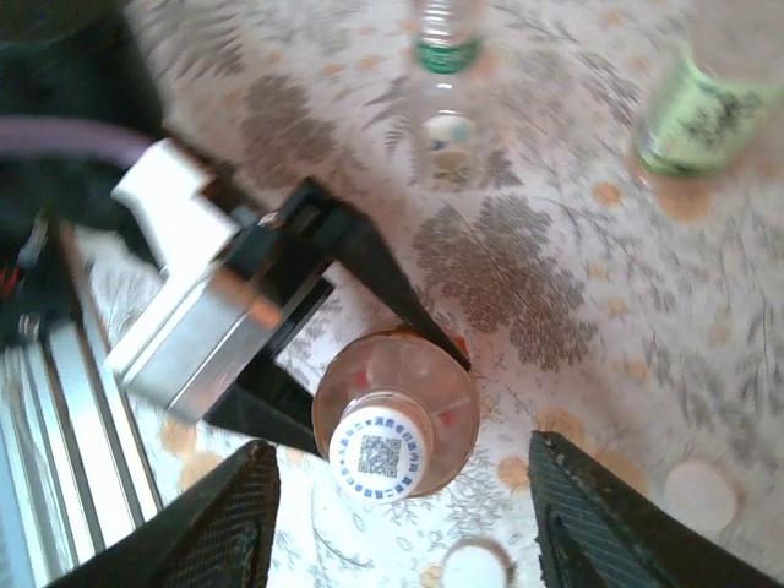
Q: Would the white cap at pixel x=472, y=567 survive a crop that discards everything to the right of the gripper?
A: no
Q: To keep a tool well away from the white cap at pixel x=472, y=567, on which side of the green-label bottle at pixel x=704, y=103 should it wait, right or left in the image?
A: right
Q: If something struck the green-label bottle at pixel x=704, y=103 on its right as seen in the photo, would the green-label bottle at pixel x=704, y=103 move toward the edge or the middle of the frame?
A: the middle
